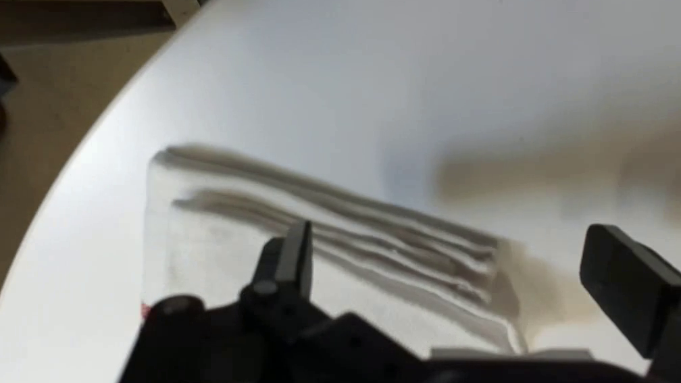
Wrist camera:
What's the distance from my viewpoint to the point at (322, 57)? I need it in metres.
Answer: 0.177 meters
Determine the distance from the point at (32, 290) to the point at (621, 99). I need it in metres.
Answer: 0.260 meters
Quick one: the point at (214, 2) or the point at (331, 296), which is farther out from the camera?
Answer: The point at (331, 296)
